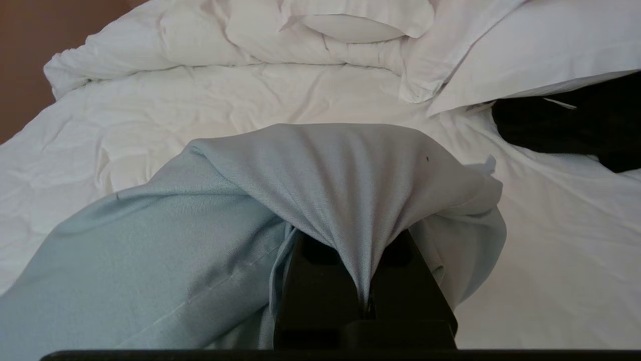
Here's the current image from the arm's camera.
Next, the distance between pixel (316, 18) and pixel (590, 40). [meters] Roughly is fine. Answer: 0.65
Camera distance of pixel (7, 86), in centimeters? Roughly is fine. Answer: 175
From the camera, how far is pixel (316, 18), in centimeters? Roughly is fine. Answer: 93
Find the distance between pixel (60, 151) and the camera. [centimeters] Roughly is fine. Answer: 101
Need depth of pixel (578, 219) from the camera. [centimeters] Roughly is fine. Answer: 57
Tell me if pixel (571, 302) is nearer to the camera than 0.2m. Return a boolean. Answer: false
